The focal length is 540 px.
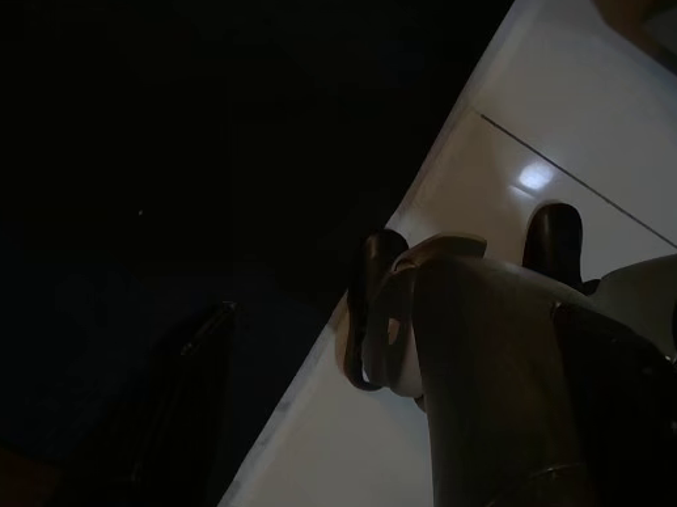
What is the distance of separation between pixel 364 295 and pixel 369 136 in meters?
0.18

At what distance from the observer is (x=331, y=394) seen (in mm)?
648

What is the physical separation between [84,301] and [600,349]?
23.91 inches

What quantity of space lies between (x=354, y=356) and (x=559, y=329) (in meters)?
0.55

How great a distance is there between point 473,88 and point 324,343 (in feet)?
1.14

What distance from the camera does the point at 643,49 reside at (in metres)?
0.64

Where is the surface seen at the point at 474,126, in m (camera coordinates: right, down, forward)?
(0.161, -0.150, 0.628)

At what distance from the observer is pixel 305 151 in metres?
0.61

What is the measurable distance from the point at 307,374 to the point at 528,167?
0.36 m

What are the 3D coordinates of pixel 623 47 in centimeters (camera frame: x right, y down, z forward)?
(34.5, -24.8, 63.3)

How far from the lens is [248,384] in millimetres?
627

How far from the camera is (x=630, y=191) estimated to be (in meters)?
0.65

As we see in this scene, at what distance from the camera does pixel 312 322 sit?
0.63 metres

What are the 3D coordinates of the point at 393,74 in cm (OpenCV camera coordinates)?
(6.3, -20.3, 60.8)

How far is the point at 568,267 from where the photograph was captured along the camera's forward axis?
0.64 m

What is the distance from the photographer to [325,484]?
0.66 meters

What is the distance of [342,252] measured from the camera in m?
0.62

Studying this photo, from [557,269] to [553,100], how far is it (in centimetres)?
20.3
